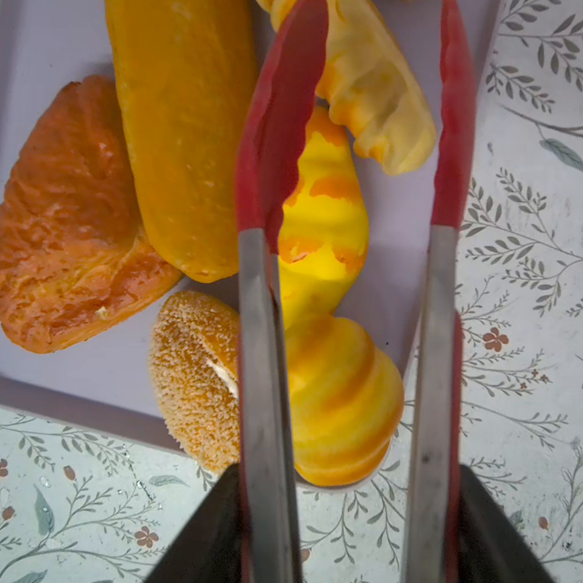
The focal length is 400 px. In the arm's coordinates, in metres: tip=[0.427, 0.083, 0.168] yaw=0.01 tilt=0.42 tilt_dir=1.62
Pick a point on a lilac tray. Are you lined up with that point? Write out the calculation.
Lilac tray: pixel (79, 383)
Going straight down, the gripper lands at: (349, 368)
Offset right in the image: about -0.168 m
Offset up in the image: about -0.028 m
Image right, in the arm's axes = (cos(yaw), sin(yaw)) = (cos(0.01), sin(0.01)) = (1.000, 0.010)
Image up, in the arm's axes = (-sin(yaw), cos(yaw)) = (-0.010, 1.000)
Move = offset right * image right + offset up * image up = -0.168 * (1.000, 0.010) + (-0.028) * (-0.010, 1.000) = (-0.168, -0.030) m
New position = tip + move = (0.427, 0.083) + (-0.168, -0.030) = (0.259, 0.053) m
Distance to move = sqrt((-0.168)^2 + (-0.030)^2) = 0.171 m
Lined up (within 0.02 m)? 0.171 >= 0.02, so no
